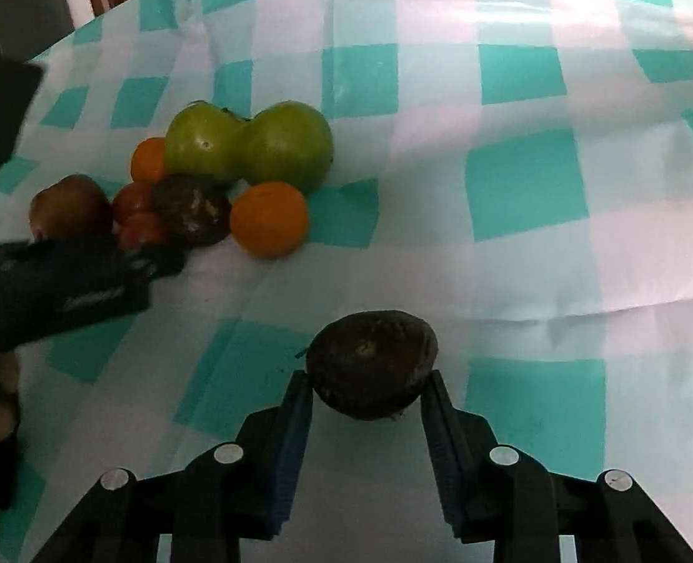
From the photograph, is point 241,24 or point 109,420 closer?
point 109,420

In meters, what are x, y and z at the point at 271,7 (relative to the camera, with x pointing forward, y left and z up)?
(0.243, 0.062, 0.215)

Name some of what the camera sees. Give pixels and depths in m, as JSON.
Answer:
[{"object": "teal-and-white checked tablecloth", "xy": [527, 180], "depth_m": 0.152}]

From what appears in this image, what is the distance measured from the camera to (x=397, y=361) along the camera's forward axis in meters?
0.104

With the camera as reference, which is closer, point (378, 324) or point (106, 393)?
point (378, 324)

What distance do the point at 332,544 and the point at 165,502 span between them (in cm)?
6.3

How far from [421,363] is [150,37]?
1.267ft

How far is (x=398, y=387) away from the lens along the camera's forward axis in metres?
0.102

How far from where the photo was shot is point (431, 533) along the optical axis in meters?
0.102

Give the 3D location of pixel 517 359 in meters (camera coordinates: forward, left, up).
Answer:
(0.138, -0.067, -0.031)

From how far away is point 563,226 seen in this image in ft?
0.451

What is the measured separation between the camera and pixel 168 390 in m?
0.153

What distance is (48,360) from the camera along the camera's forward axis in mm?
173

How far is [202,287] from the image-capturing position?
194 millimetres

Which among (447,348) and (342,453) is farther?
(447,348)

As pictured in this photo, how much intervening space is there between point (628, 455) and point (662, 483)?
1.9 centimetres

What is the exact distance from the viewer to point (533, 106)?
0.634 feet

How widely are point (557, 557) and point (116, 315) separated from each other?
15.0 cm
